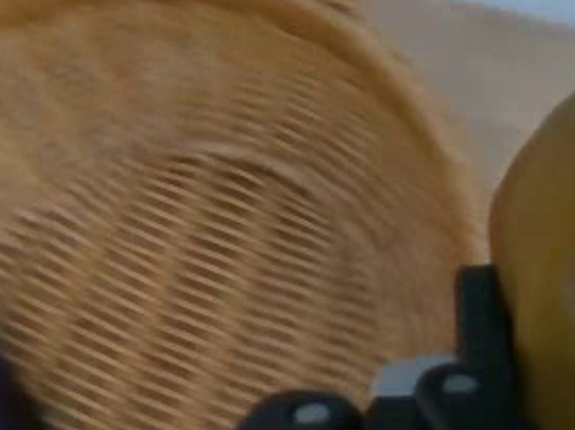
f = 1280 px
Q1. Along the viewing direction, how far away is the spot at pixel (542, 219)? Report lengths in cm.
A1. 16.0 cm.

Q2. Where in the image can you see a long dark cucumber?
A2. I can't tell, because I don't see any long dark cucumber.

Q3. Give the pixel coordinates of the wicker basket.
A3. (164, 219)

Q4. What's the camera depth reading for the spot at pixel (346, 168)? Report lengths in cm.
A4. Maybe 44.6 cm.

